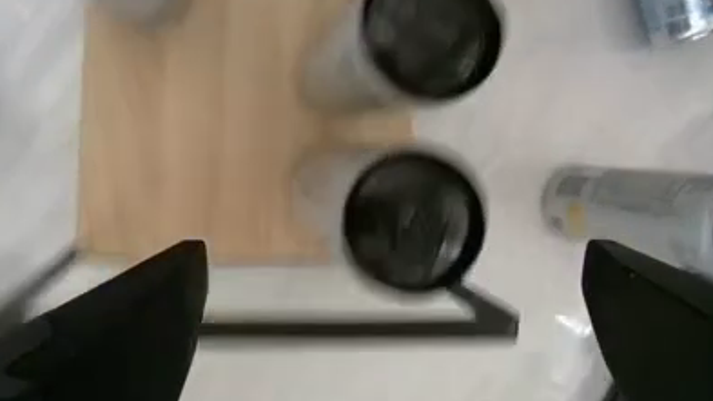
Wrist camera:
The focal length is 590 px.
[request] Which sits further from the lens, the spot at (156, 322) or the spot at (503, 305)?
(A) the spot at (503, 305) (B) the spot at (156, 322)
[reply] A
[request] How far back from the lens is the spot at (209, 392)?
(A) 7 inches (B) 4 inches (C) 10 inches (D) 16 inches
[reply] D
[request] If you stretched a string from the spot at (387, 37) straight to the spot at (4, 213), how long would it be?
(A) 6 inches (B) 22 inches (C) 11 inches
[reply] C
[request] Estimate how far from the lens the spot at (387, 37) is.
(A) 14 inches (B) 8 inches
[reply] B
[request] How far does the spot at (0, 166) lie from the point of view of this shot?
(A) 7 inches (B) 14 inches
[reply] B
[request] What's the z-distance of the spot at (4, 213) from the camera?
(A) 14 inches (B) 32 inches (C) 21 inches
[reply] A
